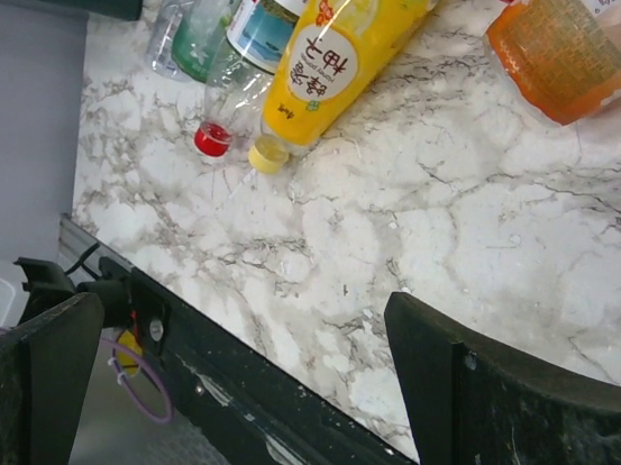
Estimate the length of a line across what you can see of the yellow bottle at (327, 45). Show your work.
Actual size ≈ 6.1 cm
Edges: (298, 24), (373, 79)
Size in the image = √((373 - 298)² + (79 - 24)²) = 93 px
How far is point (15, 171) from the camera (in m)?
0.781
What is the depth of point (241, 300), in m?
0.473
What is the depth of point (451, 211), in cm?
30.6
